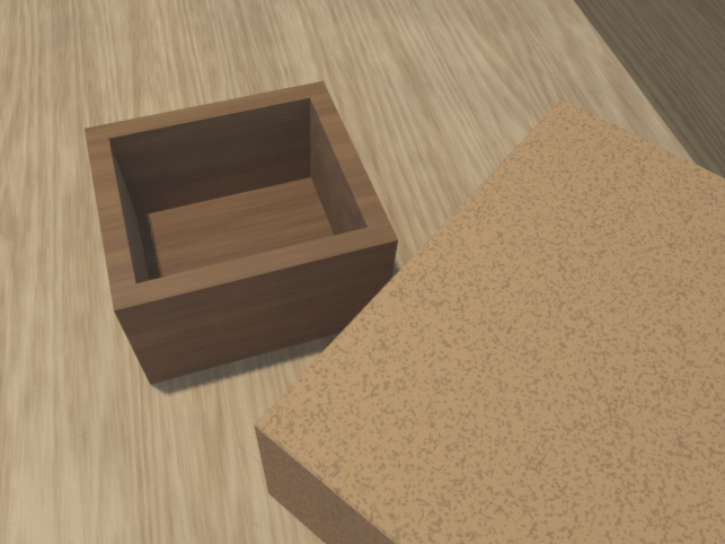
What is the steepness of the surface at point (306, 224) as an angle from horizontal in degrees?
approximately 0°
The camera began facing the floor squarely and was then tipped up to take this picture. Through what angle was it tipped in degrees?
approximately 35°
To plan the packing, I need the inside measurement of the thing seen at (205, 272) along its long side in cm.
approximately 8.7 centimetres
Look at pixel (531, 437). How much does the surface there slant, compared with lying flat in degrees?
approximately 0°
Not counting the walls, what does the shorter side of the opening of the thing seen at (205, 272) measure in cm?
approximately 7.5 centimetres
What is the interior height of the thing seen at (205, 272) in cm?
approximately 5.0 centimetres
